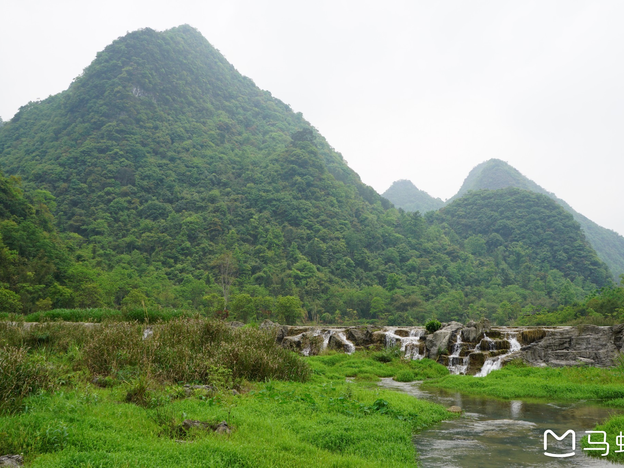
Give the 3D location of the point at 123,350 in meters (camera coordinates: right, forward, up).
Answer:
(-4.25, 9.06, -2.63)

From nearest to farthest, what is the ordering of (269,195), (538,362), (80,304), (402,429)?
(402,429) → (538,362) → (80,304) → (269,195)

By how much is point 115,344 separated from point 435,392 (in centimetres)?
962

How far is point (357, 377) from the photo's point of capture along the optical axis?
51.4 ft

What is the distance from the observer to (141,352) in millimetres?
9048

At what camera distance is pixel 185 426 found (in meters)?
5.60

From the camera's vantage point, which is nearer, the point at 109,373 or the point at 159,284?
the point at 109,373

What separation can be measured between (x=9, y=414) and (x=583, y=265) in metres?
84.1

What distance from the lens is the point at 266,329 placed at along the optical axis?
1205cm

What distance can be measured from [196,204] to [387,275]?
121 feet

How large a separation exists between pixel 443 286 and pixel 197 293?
37281mm

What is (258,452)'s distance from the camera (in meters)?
4.87

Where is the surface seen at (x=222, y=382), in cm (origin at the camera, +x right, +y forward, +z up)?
(-191, 855, -320)

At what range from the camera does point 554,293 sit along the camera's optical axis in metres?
59.7

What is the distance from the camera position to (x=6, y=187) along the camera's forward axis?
39415 mm

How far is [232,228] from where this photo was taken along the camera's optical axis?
69694 millimetres

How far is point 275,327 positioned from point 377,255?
2378 inches

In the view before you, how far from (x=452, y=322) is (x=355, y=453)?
61.6 feet

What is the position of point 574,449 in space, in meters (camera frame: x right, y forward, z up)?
(4.53, 6.64, -3.73)

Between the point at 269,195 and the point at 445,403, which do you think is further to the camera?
the point at 269,195

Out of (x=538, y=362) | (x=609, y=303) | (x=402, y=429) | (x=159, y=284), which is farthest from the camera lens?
(x=159, y=284)

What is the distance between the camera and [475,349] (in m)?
19.3

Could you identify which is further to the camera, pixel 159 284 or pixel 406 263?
pixel 406 263
